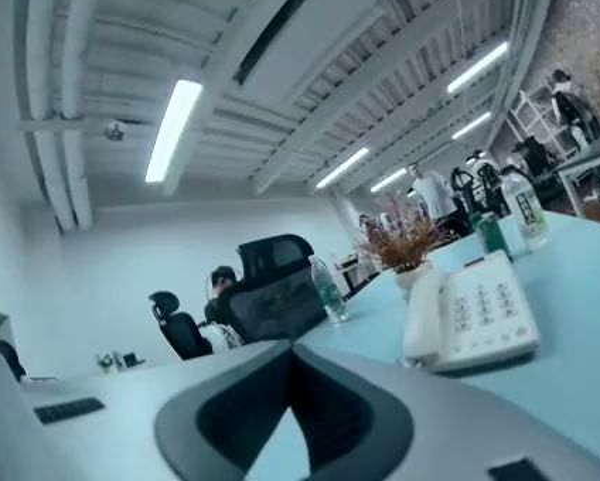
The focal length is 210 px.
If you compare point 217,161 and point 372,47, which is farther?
point 217,161

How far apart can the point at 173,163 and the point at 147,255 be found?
44.67 inches

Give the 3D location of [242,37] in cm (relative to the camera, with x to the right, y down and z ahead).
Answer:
(-41.0, -148.6, 116.4)

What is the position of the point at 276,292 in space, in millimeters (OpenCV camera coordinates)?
(-82, 183, 744)

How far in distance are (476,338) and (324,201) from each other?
463.2 cm

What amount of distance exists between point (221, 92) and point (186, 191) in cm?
167.2

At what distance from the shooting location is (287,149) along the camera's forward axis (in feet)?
10.048

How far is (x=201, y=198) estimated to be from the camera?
2936 mm

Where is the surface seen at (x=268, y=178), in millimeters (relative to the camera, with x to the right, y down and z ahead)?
(-519, -1007, 3384)

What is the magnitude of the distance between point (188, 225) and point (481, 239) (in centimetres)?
300.8

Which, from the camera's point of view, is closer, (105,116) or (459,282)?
(459,282)

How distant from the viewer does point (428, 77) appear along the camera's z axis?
9.186 ft

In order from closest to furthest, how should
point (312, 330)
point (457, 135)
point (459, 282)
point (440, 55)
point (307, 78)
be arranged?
point (459, 282) < point (312, 330) < point (307, 78) < point (440, 55) < point (457, 135)

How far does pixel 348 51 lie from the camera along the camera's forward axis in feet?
6.433

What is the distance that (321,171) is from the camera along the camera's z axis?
13.891 ft

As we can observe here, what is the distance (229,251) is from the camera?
2.964 m

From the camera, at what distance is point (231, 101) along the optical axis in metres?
2.003

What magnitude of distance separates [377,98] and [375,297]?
352.4 cm

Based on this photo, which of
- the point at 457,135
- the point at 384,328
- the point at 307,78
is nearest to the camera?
the point at 384,328

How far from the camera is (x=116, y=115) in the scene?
1.474 m

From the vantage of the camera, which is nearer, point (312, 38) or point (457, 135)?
point (312, 38)

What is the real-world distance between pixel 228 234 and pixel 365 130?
3.204 meters

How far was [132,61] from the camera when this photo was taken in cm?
113.5
